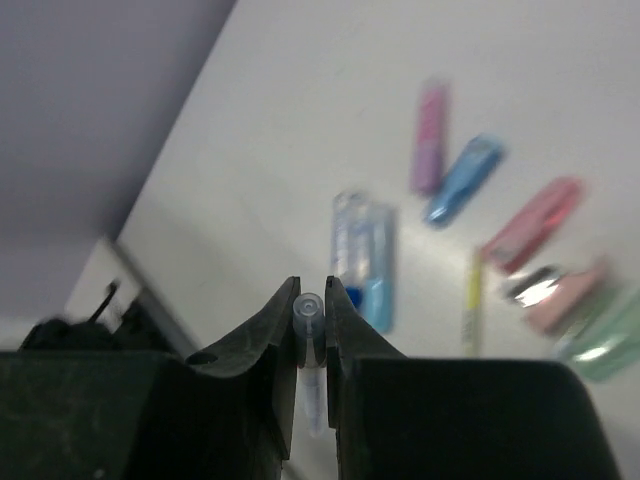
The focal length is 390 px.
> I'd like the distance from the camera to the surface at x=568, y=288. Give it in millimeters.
253 mm
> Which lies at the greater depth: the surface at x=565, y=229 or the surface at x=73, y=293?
the surface at x=73, y=293
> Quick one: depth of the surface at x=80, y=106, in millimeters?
602 mm
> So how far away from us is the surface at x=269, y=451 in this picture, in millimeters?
79 mm
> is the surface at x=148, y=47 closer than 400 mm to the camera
no
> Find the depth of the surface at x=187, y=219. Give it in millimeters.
568 mm
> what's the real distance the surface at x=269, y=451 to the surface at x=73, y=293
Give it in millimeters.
774 mm
